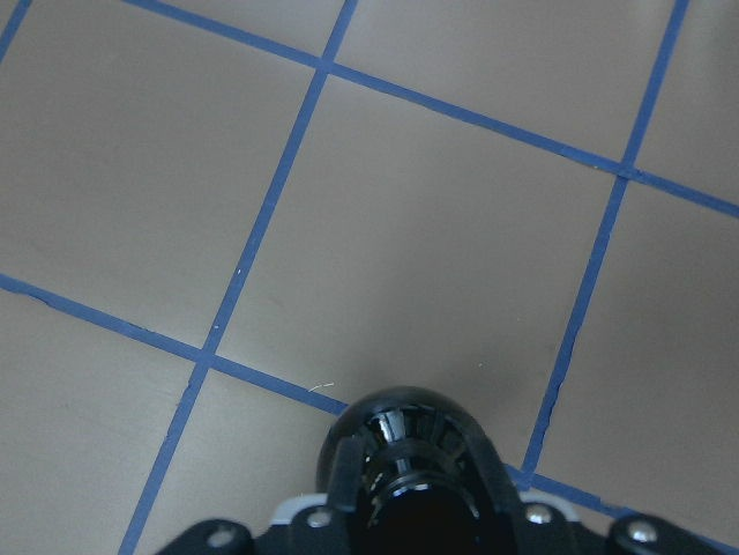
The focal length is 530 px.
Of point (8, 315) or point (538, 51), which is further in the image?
point (538, 51)

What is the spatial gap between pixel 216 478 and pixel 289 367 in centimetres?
9.0

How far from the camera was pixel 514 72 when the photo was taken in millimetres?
417

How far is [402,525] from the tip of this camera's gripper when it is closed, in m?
0.026

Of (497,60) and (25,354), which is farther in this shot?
(497,60)

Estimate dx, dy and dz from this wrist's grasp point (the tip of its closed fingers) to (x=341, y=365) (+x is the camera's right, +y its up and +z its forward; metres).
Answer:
(-0.036, -0.006, 0.223)

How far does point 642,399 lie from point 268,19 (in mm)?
402

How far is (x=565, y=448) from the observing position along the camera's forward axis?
0.377 metres

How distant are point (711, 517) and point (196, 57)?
507mm

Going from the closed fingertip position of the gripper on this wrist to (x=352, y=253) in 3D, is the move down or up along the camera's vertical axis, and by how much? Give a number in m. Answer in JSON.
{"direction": "up", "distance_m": 0.075}

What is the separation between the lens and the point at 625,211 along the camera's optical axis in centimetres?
40.2

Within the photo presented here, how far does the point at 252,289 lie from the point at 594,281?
0.251 meters

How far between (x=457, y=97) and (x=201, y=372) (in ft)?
0.923

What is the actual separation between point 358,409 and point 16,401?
0.992 feet

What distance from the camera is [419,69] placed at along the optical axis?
16.37 inches

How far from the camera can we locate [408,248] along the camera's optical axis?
0.396m

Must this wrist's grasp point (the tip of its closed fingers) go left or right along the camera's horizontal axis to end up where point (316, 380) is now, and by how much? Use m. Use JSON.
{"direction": "left", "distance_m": 0.053}

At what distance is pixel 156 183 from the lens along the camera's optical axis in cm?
40.0

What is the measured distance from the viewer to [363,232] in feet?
1.303

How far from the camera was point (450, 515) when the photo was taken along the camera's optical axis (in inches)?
5.42

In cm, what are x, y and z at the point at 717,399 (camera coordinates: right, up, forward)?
(24.7, -8.9, 38.3)

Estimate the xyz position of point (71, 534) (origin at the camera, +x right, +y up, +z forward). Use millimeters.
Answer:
(-208, -177, 365)

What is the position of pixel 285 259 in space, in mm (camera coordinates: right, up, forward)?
(-65, 12, 393)

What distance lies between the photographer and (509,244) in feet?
1.303

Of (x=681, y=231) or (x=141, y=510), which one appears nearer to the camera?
(x=141, y=510)
